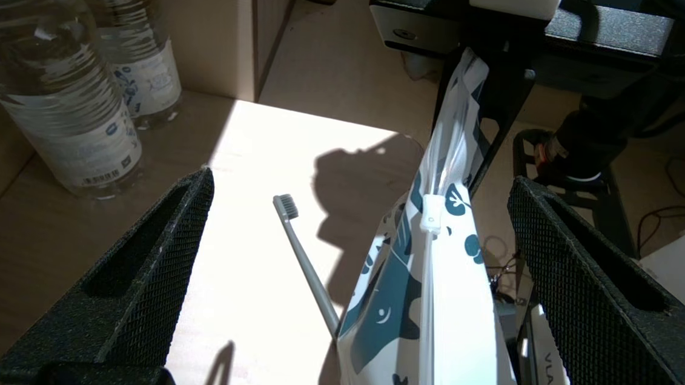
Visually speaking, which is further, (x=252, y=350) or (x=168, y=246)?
(x=252, y=350)

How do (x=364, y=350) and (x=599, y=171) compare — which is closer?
(x=364, y=350)

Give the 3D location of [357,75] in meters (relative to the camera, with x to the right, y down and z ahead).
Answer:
(0.057, -0.451, 1.535)

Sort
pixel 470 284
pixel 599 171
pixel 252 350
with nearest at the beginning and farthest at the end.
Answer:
pixel 470 284
pixel 252 350
pixel 599 171

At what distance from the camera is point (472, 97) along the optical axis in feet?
0.513

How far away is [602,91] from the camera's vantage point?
17.8cm

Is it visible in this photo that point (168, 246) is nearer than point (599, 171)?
Yes

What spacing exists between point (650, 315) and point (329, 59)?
5.172 ft

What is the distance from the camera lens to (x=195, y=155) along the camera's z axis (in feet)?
1.189

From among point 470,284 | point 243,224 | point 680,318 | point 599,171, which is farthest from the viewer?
point 599,171

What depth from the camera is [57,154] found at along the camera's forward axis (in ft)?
0.864

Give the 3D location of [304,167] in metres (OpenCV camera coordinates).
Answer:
(-0.036, -0.023, 0.369)

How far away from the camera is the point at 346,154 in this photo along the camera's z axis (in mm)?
382

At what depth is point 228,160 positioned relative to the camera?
0.366 meters

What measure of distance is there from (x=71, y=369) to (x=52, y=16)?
228 mm

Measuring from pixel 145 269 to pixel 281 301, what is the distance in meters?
0.220

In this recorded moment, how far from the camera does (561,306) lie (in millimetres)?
92

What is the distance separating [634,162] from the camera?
154.0cm

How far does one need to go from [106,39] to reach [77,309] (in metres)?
0.282

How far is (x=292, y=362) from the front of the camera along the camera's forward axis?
0.267 m

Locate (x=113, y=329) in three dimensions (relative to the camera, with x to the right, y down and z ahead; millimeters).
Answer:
(-41, 24, 68)

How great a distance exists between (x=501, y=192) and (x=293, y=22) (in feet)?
3.503
